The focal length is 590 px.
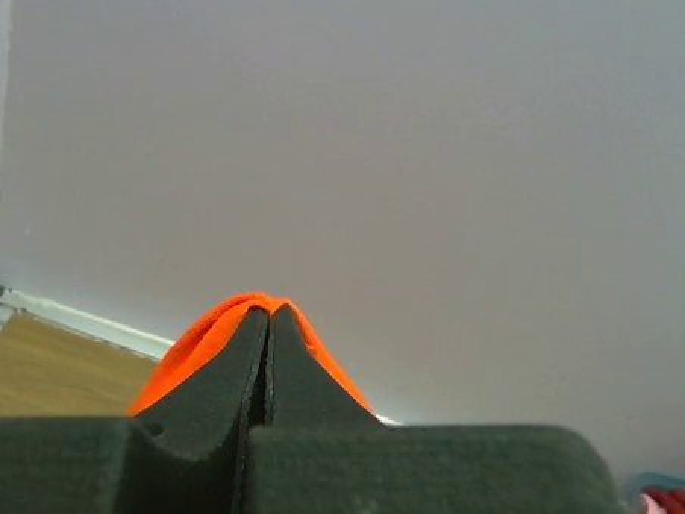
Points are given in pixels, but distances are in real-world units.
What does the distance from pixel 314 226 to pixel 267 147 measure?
4.35 inches

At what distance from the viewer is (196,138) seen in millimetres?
617

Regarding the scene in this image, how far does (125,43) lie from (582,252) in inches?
21.11

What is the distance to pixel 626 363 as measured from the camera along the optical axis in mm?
789

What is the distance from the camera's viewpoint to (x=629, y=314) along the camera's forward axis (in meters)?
0.74

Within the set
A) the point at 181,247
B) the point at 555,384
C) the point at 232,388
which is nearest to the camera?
the point at 232,388

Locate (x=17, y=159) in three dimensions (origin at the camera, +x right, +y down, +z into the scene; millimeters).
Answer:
(-370, -110, 643)

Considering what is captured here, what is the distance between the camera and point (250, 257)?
0.71m

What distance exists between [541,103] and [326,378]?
54.4 cm

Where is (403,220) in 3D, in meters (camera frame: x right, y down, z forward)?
(0.067, -0.041, 0.670)

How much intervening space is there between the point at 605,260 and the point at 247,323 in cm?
64.4

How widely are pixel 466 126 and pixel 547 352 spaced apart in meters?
0.35

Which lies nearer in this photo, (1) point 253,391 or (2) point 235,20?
(1) point 253,391

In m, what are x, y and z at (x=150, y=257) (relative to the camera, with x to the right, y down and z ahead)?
(-0.238, 0.000, 0.720)

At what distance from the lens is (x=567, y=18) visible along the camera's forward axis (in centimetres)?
52.8

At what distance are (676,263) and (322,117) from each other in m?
0.43

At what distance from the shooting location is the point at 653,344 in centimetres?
76.7

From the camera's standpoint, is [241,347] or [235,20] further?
[235,20]

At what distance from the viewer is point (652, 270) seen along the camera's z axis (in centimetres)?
69.5

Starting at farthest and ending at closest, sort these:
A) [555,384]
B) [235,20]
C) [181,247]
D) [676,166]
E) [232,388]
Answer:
1. [555,384]
2. [181,247]
3. [676,166]
4. [235,20]
5. [232,388]

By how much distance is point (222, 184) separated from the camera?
65.1 centimetres

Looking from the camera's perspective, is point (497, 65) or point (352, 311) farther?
point (352, 311)

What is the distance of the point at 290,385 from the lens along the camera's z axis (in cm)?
9.3
